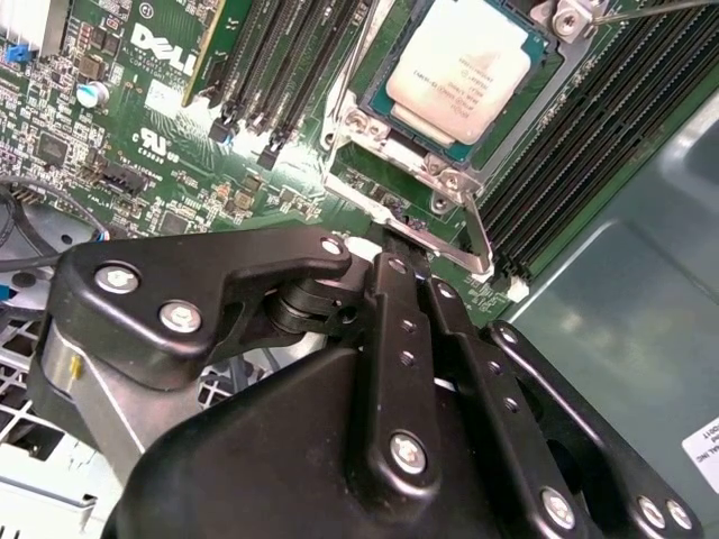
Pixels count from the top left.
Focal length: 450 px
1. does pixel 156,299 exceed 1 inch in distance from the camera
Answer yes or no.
yes
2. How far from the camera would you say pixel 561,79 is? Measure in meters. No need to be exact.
0.17 meters from the camera.
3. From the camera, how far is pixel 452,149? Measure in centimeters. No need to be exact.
18 centimeters.
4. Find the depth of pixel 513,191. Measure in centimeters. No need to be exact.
I'd say 19 centimeters.
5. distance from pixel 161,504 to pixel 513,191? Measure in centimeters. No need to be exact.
18 centimeters or so.
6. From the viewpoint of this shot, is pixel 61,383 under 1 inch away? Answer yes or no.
no
